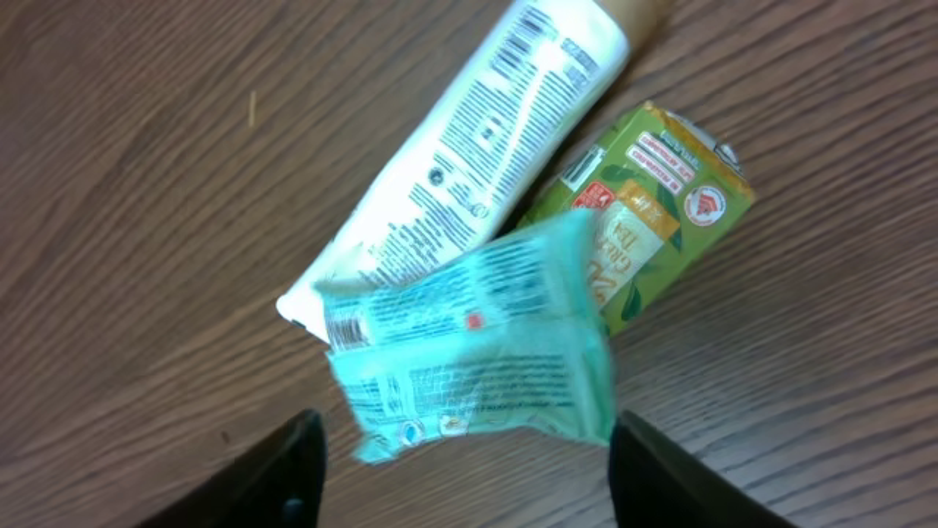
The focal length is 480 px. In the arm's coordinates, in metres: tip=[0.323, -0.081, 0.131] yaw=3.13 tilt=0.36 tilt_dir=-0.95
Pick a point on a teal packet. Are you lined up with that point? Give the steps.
Teal packet: at (471, 351)
Spot straight below the gripper: (513, 329)
Error right in the picture ≈ -0.016 m
Error up in the picture ≈ -0.010 m
Picture right, in the arm's axes = (cos(yaw), sin(yaw)) = (cos(3.13), sin(3.13)) = (-1.000, 0.012)
Picture up, in the arm's axes = (-sin(yaw), cos(yaw)) = (-0.012, -1.000)
Move = error right × picture right + error up × picture up = -0.016 × (-1.000, 0.012) + (-0.010) × (-0.012, -1.000) = (0.016, 0.010) m
Goal = tip + move = (0.323, -0.081) + (0.016, 0.010) = (0.339, -0.071) m
Length of the move = √(0.016² + 0.010²) = 0.019 m
Lined up (within 0.02 m)? 0.019 < 0.02, so yes
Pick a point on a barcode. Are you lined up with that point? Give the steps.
Barcode: at (584, 166)
Spot straight below the gripper: (513, 329)
Error right in the picture ≈ 0.022 m
Error up in the picture ≈ 0.059 m
Picture right, in the arm's axes = (cos(yaw), sin(yaw)) = (cos(3.13), sin(3.13)) = (-1.000, 0.012)
Picture up, in the arm's axes = (-sin(yaw), cos(yaw)) = (-0.012, -1.000)
Move = error right × picture right + error up × picture up = 0.022 × (-1.000, 0.012) + 0.059 × (-0.012, -1.000) = (-0.023, -0.059) m
Goal = tip + move = (0.323, -0.081) + (-0.023, -0.059) = (0.300, -0.140) m
Length of the move = √((-0.023)² + (-0.059)²) = 0.063 m
Lined up (within 0.02 m)? 0.063 ≥ 0.02, so no
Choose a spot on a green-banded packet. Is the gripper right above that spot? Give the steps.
Green-banded packet: at (655, 175)
Spot straight below the gripper: (513, 329)
Error right in the picture ≈ 0.047 m
Error up in the picture ≈ 0.056 m
Picture right, in the arm's axes = (cos(yaw), sin(yaw)) = (cos(3.13), sin(3.13)) = (-1.000, 0.012)
Picture up, in the arm's axes = (-sin(yaw), cos(yaw)) = (-0.012, -1.000)
Move = error right × picture right + error up × picture up = 0.047 × (-1.000, 0.012) + 0.056 × (-0.012, -1.000) = (-0.048, -0.055) m
Goal = tip + move = (0.323, -0.081) + (-0.048, -0.055) = (0.275, -0.136) m
Length of the move = √((-0.048)² + (-0.055)²) = 0.073 m
Lined up (within 0.02 m)? 0.073 ≥ 0.02, so no
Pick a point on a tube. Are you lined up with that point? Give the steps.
Tube: at (545, 65)
Spot straight below the gripper: (513, 329)
Error right in the picture ≈ 0.007 m
Error up in the picture ≈ 0.095 m
Picture right, in the arm's axes = (cos(yaw), sin(yaw)) = (cos(3.13), sin(3.13)) = (-1.000, 0.012)
Picture up, in the arm's axes = (-sin(yaw), cos(yaw)) = (-0.012, -1.000)
Move = error right × picture right + error up × picture up = 0.007 × (-1.000, 0.012) + 0.095 × (-0.012, -1.000) = (-0.008, -0.095) m
Goal = tip + move = (0.323, -0.081) + (-0.008, -0.095) = (0.315, -0.176) m
Length of the move = √((-0.008)² + (-0.095)²) = 0.095 m
Lined up (within 0.02 m)? 0.095 ≥ 0.02, so no
